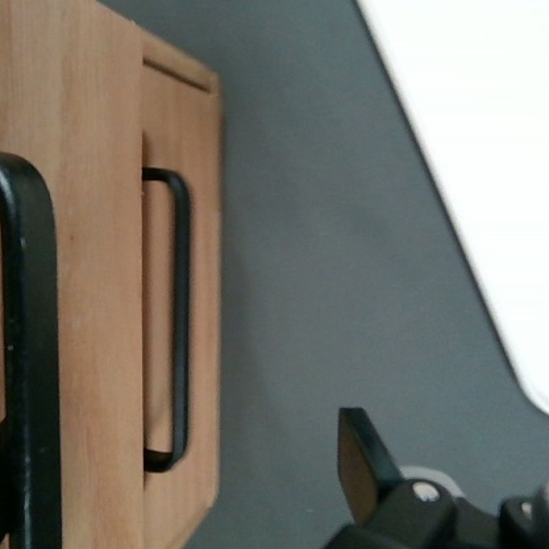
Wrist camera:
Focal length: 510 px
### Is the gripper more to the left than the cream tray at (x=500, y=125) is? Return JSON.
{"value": true}

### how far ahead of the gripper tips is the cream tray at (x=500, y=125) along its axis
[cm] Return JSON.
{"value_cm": 17.6}

